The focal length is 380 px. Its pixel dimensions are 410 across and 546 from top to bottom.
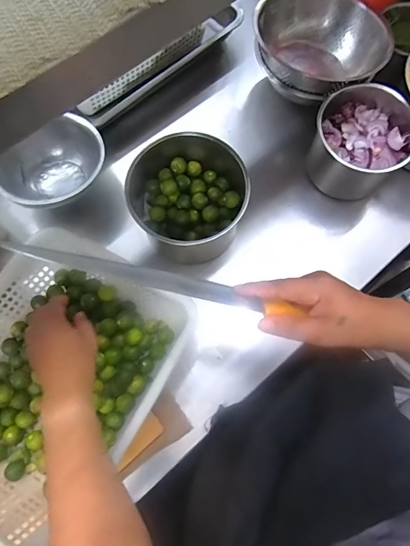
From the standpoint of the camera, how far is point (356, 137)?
0.610 m

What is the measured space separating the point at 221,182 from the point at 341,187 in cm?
20.8

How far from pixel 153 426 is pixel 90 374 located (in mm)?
161

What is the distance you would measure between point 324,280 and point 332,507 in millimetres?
190

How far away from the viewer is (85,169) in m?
0.672

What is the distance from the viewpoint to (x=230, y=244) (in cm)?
63.6

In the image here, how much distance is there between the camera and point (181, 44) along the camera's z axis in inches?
27.69

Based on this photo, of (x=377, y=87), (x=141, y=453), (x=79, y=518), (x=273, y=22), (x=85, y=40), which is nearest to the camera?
(x=85, y=40)

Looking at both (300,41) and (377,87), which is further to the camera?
(300,41)

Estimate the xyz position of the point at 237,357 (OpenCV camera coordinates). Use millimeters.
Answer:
(53, 137, 600)

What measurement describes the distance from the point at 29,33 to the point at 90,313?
0.375 meters

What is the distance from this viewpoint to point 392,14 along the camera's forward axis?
68.6cm

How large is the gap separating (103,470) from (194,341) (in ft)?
0.810

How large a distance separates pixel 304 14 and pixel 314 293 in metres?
0.570

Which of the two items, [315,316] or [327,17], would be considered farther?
[327,17]

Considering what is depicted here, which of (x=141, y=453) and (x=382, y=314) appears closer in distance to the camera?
(x=382, y=314)

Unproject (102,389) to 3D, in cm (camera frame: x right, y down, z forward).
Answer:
(-14.4, 16.5, 52.5)

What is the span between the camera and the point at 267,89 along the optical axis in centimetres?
69.7

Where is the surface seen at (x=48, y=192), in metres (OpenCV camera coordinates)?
(-0.270, -0.138, 0.658)

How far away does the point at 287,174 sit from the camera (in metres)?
0.735

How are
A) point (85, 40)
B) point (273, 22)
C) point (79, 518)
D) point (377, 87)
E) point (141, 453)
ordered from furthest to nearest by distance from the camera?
point (273, 22)
point (377, 87)
point (141, 453)
point (79, 518)
point (85, 40)

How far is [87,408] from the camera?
392 mm

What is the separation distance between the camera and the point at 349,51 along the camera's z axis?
2.290ft
